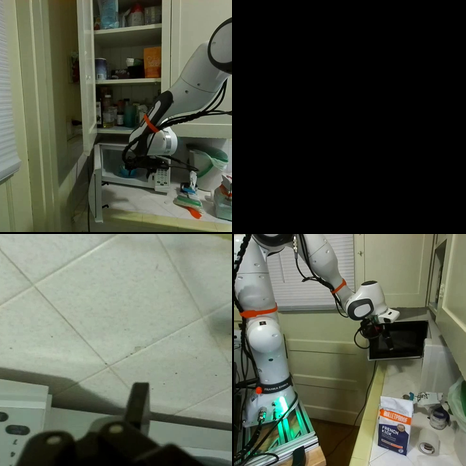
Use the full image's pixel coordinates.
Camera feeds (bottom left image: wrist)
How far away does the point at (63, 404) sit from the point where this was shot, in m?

0.390 meters

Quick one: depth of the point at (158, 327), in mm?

333 millimeters

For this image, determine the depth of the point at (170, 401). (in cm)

40.1 centimeters

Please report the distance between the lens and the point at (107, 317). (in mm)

324 millimeters

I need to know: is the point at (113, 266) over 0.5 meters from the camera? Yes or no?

No

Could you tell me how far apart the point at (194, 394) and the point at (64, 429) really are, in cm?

15.2 centimeters

